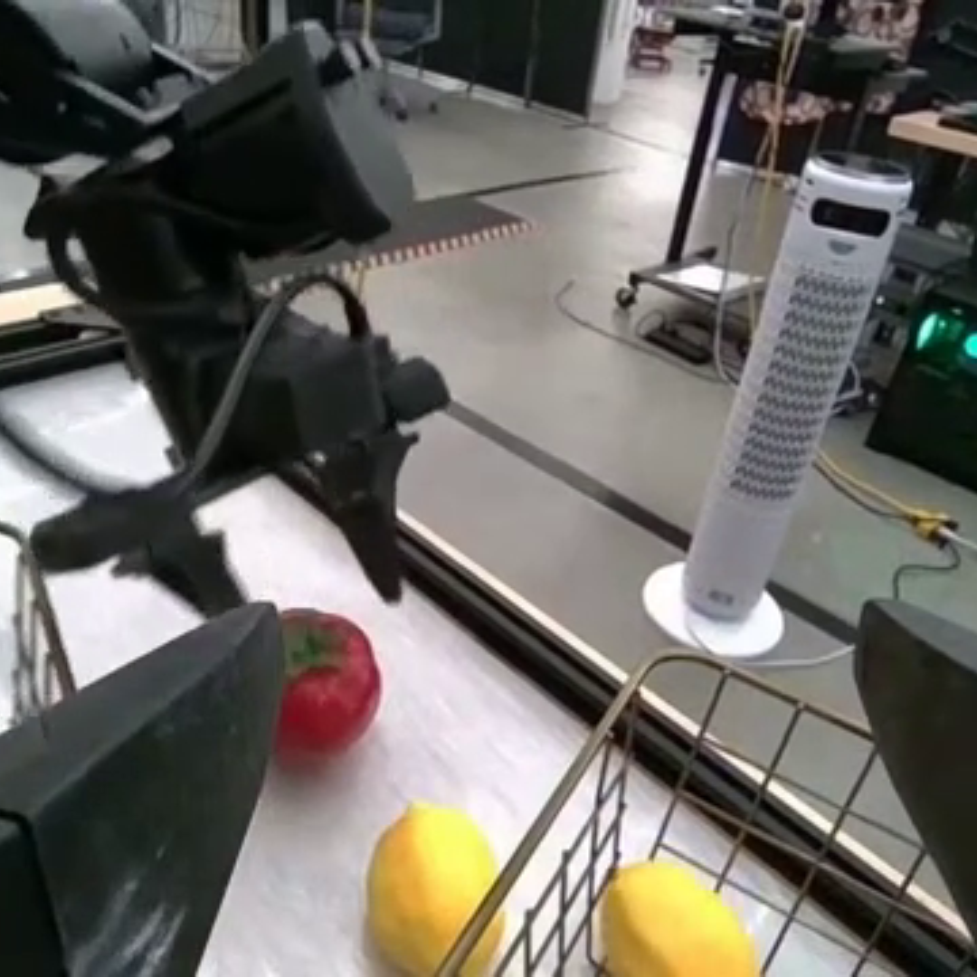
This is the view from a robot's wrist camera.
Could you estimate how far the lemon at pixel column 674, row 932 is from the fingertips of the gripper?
Approximately 247 mm.

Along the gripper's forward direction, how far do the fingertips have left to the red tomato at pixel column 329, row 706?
Approximately 240 mm.

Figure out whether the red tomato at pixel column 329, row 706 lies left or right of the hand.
Left.

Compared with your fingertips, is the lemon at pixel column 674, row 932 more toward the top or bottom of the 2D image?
Bottom.

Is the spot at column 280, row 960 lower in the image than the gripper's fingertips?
Yes.

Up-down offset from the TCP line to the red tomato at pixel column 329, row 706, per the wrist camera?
Down: 171 mm.

